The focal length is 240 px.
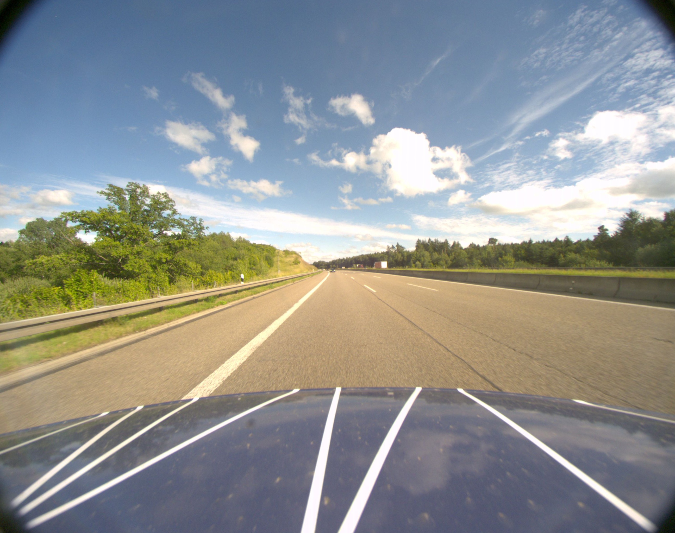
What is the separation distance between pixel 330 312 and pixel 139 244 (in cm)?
3748

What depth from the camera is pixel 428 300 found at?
10.8 m

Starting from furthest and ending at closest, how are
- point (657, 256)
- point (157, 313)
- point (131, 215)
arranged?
point (657, 256), point (131, 215), point (157, 313)

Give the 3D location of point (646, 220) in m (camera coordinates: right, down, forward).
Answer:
(70.95, -11.26, 54.62)

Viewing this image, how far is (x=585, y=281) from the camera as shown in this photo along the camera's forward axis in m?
10.3

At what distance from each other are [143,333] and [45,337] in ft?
6.20

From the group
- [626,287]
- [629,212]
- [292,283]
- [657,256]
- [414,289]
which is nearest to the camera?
[626,287]

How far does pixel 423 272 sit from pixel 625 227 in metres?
79.5

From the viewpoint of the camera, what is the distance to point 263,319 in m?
8.02

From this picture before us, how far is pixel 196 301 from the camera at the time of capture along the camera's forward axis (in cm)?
926

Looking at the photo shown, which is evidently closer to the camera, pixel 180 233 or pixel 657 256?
pixel 180 233

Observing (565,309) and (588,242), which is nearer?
(565,309)

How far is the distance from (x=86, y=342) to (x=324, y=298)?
343 inches

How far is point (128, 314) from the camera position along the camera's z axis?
632 cm

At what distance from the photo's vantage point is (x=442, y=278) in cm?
2414

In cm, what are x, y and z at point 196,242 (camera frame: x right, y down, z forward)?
(-2267, -429, 3774)

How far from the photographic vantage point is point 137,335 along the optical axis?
6148 millimetres

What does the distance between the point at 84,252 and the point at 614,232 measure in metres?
116

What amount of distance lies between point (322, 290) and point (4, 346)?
13.7 m

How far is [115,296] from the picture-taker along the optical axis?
50.2 ft

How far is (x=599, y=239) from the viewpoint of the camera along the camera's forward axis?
78.7 m

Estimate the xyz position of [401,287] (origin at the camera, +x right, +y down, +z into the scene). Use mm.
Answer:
(4685, 1373, 17838)

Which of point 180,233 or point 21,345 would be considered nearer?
point 21,345
